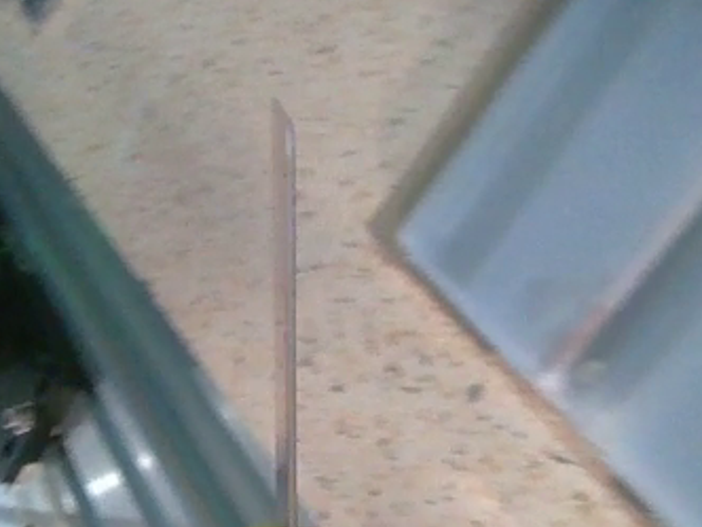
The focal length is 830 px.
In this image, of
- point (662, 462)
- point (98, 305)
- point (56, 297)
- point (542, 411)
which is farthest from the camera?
point (56, 297)

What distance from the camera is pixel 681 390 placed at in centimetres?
17.8

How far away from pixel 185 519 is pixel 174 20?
0.21 m

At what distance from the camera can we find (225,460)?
0.915 feet

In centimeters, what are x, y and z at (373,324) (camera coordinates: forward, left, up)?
(24.8, -0.6, -1.8)

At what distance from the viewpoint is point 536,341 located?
0.667 feet

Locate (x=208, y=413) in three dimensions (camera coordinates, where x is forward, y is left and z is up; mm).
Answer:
(289, 51, -53)

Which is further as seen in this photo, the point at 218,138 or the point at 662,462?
the point at 218,138

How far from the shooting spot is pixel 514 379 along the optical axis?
0.698 ft

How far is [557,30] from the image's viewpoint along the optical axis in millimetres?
228

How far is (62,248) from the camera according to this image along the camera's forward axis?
1.261 ft

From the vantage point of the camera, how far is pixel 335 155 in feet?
0.90

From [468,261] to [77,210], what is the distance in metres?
0.23

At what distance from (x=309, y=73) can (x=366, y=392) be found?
117 mm

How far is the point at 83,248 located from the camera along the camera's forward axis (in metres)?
0.37

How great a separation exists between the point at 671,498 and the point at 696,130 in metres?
0.08

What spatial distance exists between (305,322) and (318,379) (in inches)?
0.79

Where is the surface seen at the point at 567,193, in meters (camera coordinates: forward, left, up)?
(0.209, -0.053, 0.017)

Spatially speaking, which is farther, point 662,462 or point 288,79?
point 288,79

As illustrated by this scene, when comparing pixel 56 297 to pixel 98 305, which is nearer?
pixel 98 305

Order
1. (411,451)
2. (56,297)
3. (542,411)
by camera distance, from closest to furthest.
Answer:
(542,411)
(411,451)
(56,297)

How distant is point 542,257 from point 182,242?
160 millimetres

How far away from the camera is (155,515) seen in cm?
29.7
